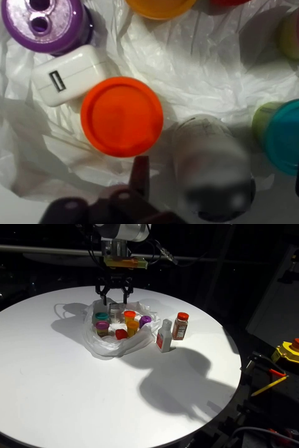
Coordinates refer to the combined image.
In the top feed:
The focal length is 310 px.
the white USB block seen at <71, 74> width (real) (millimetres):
27
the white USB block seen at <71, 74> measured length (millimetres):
46
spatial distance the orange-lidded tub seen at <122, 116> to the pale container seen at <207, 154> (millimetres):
60
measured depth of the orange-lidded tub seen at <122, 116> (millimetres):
194
